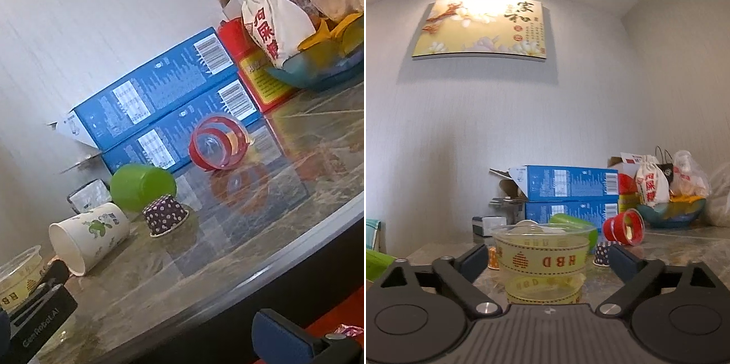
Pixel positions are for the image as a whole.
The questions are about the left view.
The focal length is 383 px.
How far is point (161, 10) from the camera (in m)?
0.91
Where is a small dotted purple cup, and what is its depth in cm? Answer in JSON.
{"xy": [165, 215], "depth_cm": 41.0}
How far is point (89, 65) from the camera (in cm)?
94.0
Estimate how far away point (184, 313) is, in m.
0.23
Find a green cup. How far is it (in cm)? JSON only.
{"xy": [144, 185], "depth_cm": 49.0}
